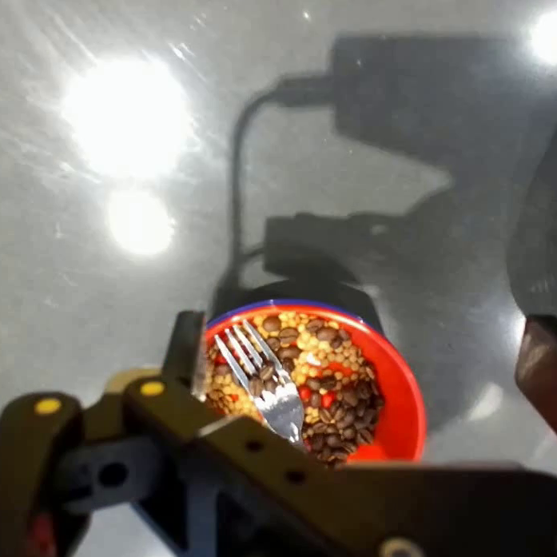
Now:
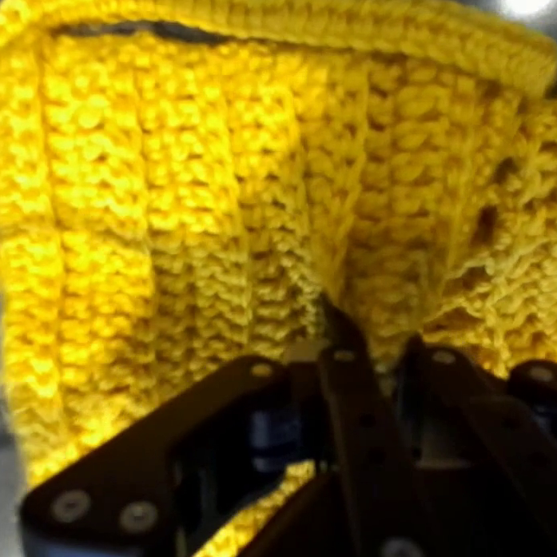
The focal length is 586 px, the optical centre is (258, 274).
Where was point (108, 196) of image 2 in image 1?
out of view
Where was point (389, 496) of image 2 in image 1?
on the gripper
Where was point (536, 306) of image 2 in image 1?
out of view
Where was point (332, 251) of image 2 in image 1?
out of view
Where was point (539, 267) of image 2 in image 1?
out of view
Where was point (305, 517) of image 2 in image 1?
on the gripper
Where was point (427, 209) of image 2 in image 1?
out of view
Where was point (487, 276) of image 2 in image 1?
out of view
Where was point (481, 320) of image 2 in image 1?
out of view
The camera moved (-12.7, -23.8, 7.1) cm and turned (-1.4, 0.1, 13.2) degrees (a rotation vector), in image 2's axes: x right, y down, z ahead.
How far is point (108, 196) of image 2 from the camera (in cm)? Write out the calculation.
Match in image 1: out of view, so can't triangulate
Depth ≈ 14.3 cm
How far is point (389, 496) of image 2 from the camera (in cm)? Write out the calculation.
Match in image 1: it moves with the camera, so can't triangulate
Depth ≈ 7.9 cm
